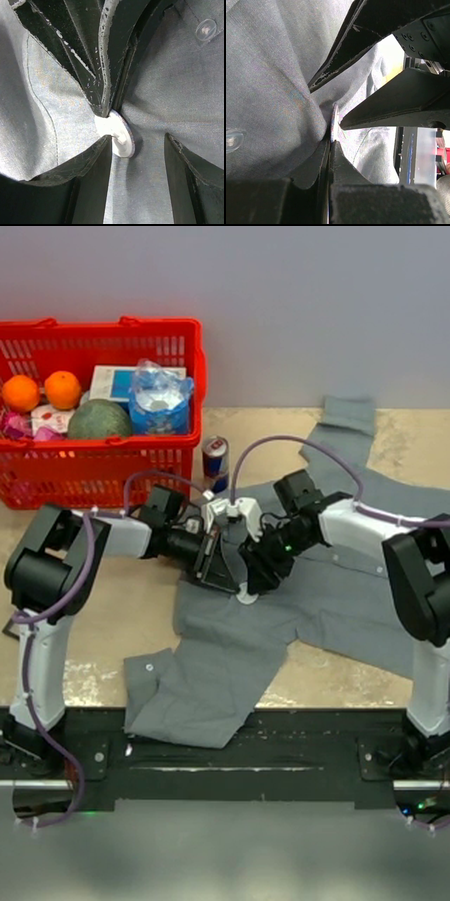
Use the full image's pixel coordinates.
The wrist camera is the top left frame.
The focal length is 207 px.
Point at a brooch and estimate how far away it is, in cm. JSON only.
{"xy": [118, 136], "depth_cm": 14.9}
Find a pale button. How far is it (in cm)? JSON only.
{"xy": [206, 30], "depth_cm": 11.5}
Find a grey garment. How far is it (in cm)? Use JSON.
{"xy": [219, 105], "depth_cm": 13.4}
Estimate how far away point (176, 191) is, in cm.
10.0
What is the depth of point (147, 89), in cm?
15.0
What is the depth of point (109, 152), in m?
0.137
